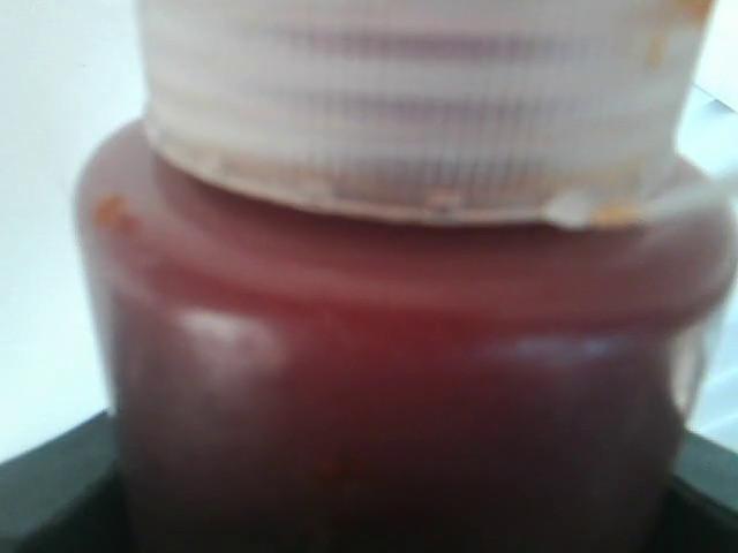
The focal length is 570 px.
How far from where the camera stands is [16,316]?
0.34m

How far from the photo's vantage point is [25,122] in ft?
1.01

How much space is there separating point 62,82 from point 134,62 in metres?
0.04

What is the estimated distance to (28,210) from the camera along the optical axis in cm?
32.4

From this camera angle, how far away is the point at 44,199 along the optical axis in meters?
0.32

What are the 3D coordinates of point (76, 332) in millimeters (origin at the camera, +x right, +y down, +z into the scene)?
(-180, 51, 356)

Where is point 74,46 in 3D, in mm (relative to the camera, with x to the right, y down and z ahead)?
(-152, -107, 299)

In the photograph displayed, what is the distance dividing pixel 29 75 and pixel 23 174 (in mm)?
55

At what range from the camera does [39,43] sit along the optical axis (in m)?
0.29

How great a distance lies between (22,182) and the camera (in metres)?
0.32

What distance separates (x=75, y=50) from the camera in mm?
300

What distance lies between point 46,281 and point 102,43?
0.467 ft

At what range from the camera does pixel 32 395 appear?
36.3cm

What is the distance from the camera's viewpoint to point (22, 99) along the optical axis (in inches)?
11.94

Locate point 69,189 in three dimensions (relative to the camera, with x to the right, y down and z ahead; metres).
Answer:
(-0.169, -0.035, 0.326)
